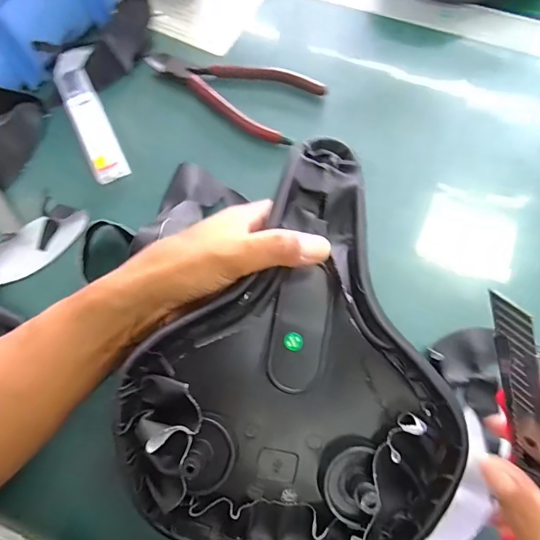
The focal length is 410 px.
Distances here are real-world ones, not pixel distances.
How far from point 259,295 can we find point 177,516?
13.1 cm

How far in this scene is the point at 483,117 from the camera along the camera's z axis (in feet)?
1.166

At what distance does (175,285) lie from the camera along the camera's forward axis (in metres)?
0.224

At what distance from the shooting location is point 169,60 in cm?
36.5

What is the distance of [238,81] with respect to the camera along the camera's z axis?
36.3cm

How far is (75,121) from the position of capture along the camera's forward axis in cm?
34.2

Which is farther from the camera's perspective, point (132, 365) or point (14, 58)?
point (14, 58)

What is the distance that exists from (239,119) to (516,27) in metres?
0.285

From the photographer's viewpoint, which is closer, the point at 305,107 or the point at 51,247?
the point at 51,247

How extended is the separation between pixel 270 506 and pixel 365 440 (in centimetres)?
6.7

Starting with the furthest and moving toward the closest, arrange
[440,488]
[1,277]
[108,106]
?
[108,106] → [1,277] → [440,488]

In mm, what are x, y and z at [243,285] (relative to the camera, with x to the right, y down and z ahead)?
(-15, 9, 227)

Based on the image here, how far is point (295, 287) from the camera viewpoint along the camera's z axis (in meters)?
0.243

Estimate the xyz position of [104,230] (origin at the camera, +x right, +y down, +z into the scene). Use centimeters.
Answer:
(-13.2, -3.1, 32.3)

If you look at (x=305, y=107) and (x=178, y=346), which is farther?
(x=305, y=107)

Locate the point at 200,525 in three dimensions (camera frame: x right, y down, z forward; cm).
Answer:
(-3.9, 14.4, 23.1)

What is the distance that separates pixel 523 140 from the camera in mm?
349

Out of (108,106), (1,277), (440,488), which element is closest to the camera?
(440,488)

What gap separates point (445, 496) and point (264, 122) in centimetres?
29.7

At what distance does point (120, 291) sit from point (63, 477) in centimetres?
14.3

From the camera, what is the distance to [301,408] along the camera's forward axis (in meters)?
0.236

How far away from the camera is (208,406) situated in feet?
0.762

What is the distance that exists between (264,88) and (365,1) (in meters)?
0.137
